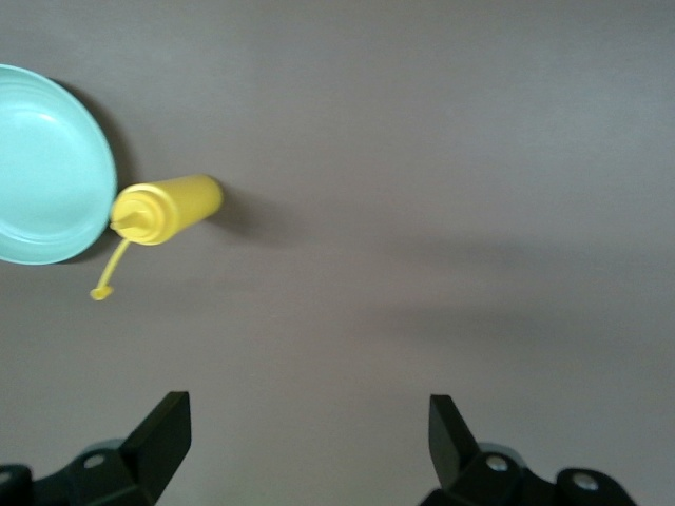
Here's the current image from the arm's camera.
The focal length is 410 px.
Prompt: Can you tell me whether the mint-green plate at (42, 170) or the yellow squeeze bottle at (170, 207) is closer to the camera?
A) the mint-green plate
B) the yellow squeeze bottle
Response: B

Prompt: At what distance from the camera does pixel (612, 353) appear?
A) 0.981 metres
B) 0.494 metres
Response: B

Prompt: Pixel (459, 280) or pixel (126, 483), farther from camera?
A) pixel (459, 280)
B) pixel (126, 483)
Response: A

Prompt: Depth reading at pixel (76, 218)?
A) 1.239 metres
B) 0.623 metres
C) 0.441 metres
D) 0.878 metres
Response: C

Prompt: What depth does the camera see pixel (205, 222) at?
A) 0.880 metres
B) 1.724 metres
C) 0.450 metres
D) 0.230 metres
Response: C

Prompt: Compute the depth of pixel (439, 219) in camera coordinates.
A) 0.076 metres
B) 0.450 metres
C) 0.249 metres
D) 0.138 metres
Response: B

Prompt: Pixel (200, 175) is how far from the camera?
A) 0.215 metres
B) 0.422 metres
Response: B

